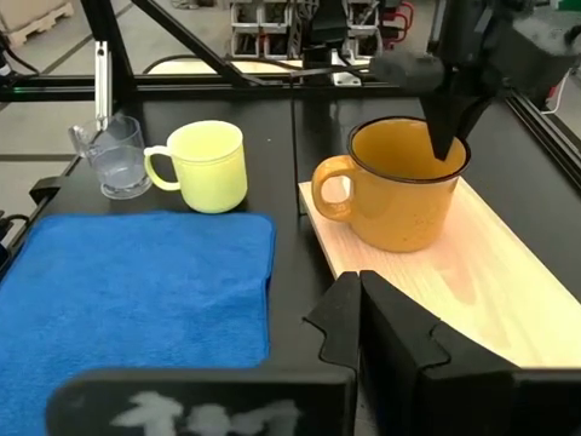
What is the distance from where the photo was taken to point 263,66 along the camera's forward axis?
820 mm

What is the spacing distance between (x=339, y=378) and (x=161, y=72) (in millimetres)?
851

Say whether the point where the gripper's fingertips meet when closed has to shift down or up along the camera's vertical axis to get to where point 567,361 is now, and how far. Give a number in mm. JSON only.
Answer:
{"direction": "down", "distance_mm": 100}

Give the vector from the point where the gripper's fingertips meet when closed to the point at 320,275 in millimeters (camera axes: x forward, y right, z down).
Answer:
(313, 15, 44)

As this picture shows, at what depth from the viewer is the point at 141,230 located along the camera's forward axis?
1.579ft

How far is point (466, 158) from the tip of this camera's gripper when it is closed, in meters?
0.27

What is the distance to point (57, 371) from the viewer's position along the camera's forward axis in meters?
0.35

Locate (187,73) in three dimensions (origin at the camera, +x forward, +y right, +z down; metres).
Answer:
(0.779, -0.202, -0.285)

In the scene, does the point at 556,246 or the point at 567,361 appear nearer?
the point at 567,361

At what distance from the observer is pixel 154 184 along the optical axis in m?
0.55

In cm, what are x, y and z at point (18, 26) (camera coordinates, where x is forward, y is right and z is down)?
(293.6, -196.0, -139.0)

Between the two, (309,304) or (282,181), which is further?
(282,181)

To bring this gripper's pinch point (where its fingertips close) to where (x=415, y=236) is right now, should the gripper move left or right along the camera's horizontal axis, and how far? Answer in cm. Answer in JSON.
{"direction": "right", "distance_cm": 10.2}

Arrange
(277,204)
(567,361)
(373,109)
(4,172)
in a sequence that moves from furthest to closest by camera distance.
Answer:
(4,172) > (373,109) > (277,204) > (567,361)

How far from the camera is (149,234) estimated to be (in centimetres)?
47.6

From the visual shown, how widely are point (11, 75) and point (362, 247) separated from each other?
29.06 inches

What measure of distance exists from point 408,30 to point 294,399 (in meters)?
3.51

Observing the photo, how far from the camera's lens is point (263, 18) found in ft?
6.64

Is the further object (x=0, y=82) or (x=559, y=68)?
(x=0, y=82)

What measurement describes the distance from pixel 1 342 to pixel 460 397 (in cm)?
44.7

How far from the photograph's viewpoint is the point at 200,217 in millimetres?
493

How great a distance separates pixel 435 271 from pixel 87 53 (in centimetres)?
314.9

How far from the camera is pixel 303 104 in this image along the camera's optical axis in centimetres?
70.8

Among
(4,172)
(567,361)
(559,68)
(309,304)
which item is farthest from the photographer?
(4,172)

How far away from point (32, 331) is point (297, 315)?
252 mm

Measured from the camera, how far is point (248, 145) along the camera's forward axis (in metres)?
0.61

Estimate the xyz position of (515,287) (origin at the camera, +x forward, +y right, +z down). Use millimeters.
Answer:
(360, 218, 68)
